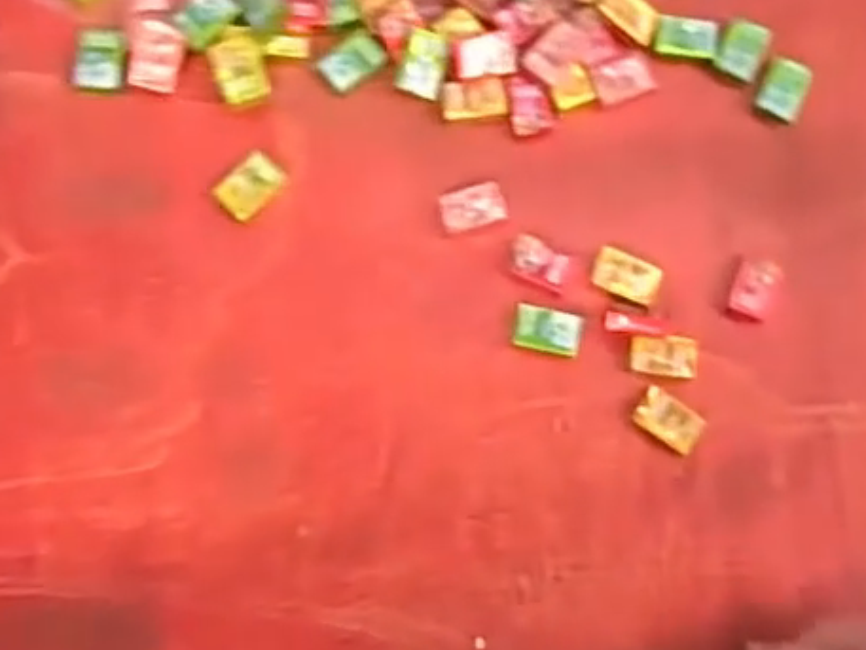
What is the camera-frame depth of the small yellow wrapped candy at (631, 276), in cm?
43.9
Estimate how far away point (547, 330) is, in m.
0.43
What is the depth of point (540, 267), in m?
0.43
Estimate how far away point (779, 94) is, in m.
0.45
